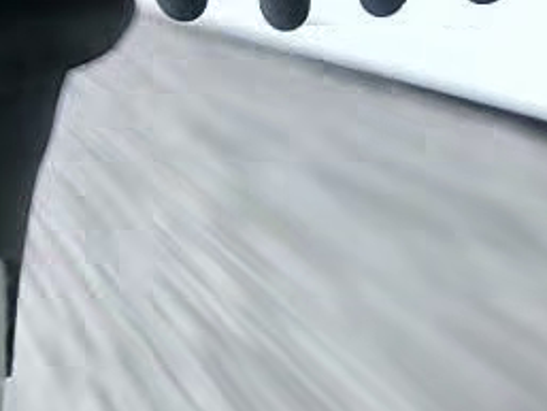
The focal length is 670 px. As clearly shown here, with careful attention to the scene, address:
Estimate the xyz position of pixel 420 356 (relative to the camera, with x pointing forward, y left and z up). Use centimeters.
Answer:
(72.4, -15.5, -15.8)

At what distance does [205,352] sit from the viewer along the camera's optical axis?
883 millimetres

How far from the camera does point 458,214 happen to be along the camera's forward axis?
0.78 metres

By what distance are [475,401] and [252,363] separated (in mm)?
275

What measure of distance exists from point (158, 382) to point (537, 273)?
19.43 inches

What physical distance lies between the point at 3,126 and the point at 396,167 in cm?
82.6

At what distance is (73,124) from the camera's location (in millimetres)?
1413

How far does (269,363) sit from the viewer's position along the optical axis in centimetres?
82.1

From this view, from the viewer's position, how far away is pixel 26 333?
1114mm

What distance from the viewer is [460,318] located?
721 millimetres

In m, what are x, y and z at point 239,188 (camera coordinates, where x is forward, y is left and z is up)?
(1.014, 0.052, 0.027)

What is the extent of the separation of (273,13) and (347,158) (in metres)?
0.72

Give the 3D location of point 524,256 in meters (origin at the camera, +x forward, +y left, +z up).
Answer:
(0.713, -0.262, -0.052)

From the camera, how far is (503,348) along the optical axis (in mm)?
684

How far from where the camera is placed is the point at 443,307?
2.412ft

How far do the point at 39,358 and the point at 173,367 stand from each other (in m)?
0.29

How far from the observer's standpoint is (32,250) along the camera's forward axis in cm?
123.7
